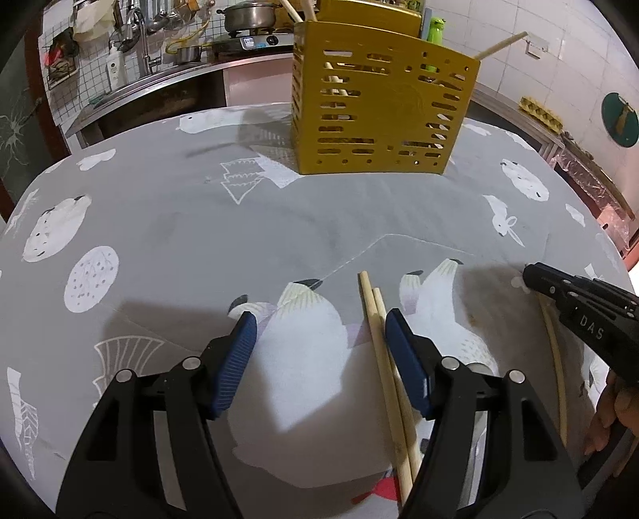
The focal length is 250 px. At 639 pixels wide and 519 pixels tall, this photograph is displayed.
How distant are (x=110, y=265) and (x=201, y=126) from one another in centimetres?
20.3

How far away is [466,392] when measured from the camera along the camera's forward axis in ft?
0.19

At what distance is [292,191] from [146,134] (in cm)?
25.3

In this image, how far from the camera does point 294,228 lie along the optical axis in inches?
6.44

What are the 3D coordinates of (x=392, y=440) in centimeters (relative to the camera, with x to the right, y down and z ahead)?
(3.4, 8.8, 8.8)

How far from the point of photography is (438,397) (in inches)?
2.44

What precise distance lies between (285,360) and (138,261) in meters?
0.12

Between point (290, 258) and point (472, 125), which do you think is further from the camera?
point (472, 125)

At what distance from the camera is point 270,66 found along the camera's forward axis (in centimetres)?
80.9

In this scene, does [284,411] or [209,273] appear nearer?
[284,411]

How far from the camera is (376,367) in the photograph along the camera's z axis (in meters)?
0.11

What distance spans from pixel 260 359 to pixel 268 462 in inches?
2.07

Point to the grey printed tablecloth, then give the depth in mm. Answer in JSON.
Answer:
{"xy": [207, 232], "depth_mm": 156}

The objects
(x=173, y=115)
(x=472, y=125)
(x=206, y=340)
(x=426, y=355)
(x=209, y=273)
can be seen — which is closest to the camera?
(x=426, y=355)

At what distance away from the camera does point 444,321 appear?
0.418ft

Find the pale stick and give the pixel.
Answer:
(556, 350)

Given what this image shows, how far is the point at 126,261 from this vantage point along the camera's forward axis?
0.14 metres

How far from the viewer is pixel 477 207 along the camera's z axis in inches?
7.71

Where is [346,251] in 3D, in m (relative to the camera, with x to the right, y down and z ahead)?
(0.017, -0.002, 0.155)
